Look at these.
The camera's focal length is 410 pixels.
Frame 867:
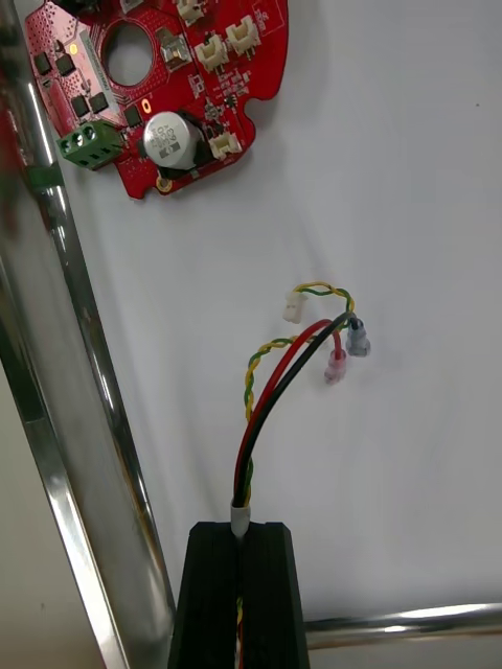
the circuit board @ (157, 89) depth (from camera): 137 millimeters
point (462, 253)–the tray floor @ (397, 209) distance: 29 millimeters
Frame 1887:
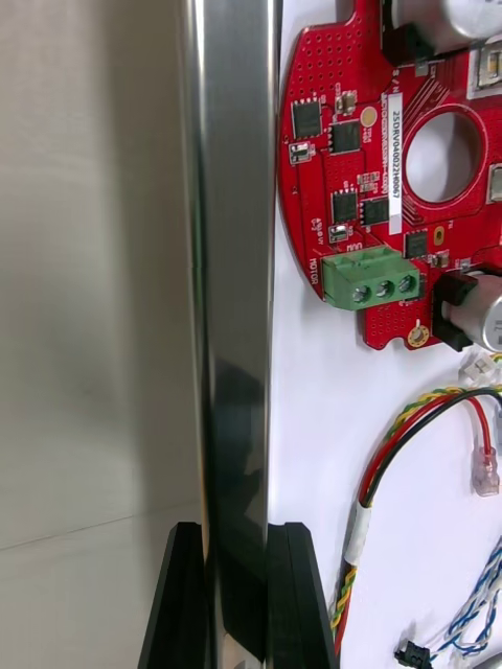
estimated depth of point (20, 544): 112 millimeters
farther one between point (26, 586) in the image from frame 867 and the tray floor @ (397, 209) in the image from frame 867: Point (26, 586) in the image from frame 867
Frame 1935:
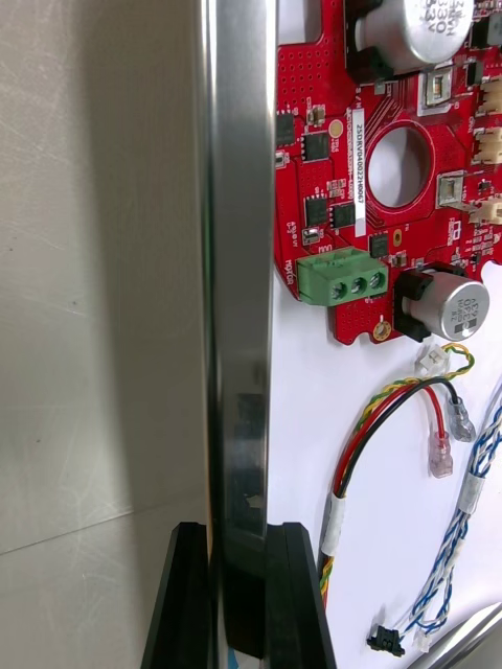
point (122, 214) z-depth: 98 millimeters
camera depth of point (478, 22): 114 millimeters
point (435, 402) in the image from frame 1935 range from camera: 177 millimeters
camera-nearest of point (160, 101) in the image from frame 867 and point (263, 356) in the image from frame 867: Point (160, 101) in the image from frame 867
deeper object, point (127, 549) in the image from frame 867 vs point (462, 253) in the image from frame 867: Point (127, 549) in the image from frame 867
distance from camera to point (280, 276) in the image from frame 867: 155 millimeters
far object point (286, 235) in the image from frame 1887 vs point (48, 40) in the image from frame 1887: Point (286, 235) in the image from frame 1887
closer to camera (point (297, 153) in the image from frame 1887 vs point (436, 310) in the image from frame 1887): Point (297, 153) in the image from frame 1887
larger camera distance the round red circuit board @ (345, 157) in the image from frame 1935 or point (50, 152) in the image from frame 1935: The round red circuit board @ (345, 157) in the image from frame 1935
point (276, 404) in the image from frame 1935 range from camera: 143 millimeters
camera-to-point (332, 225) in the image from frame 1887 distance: 111 millimeters
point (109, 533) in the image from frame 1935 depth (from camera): 124 millimeters
